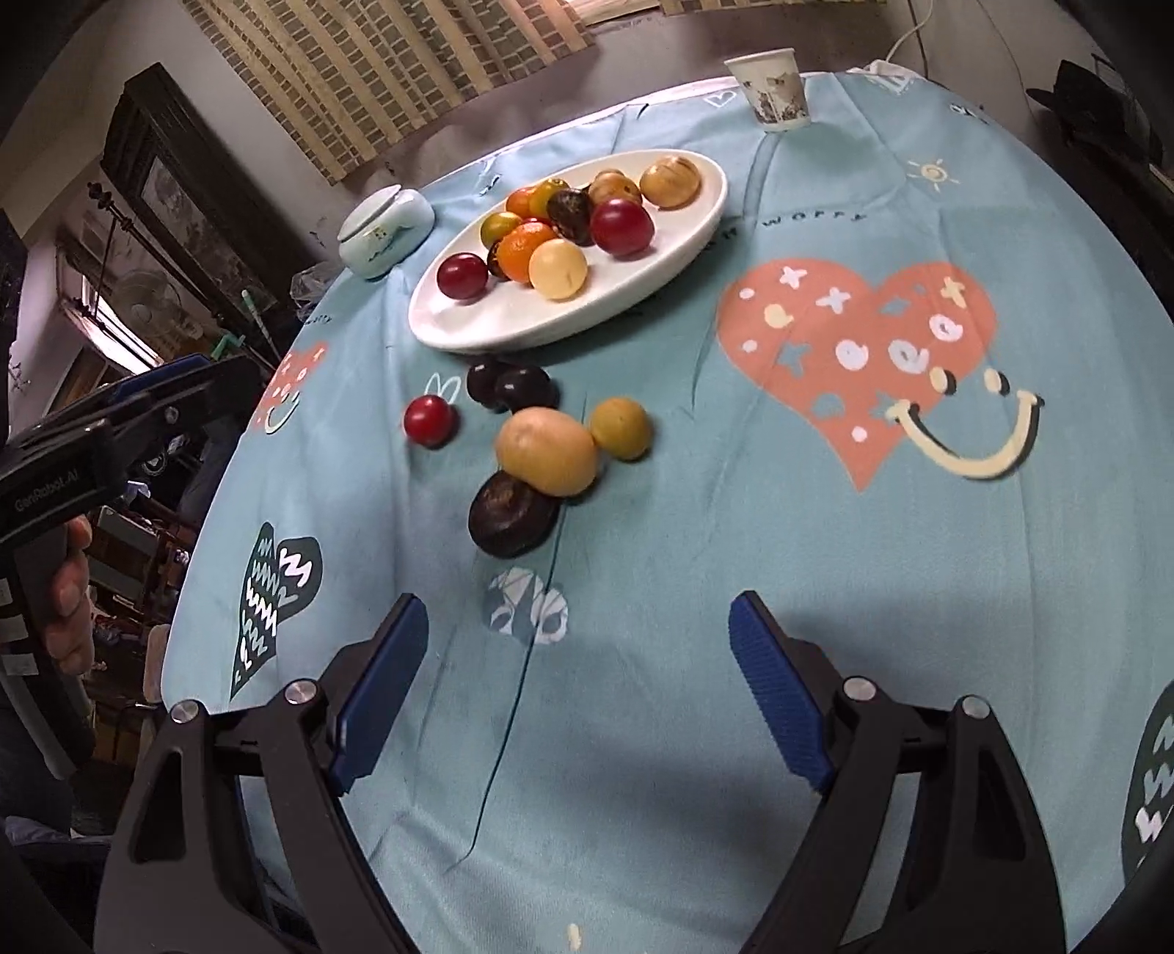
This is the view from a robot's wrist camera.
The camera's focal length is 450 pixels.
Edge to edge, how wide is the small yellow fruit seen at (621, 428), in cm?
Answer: 2.9
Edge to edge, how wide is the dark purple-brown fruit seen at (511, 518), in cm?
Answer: 3.8
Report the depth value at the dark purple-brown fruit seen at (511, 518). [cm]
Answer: 19.3
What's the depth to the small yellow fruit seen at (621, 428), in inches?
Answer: 7.4
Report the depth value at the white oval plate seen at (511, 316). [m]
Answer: 0.292
